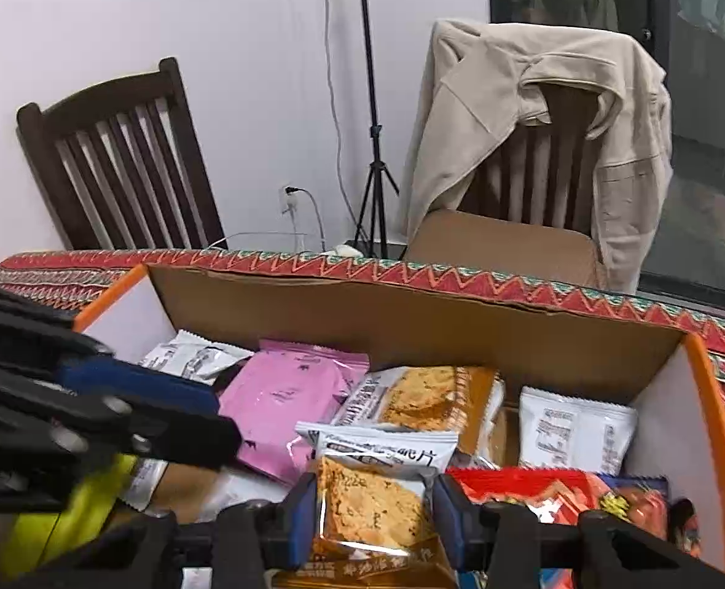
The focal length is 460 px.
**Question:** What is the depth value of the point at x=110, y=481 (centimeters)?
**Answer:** Its depth is about 18.3 cm.

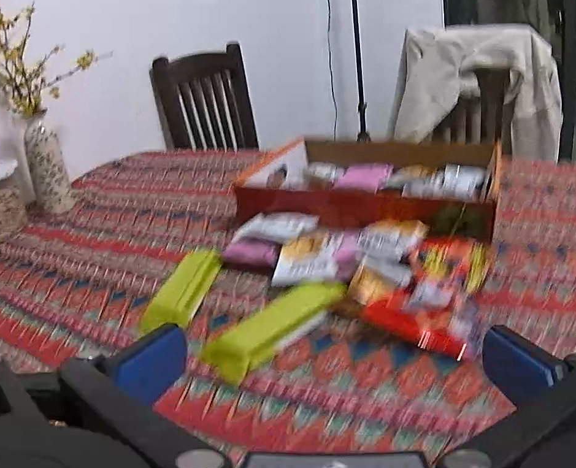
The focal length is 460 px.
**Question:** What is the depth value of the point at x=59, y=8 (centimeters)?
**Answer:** Its depth is about 81.5 cm.

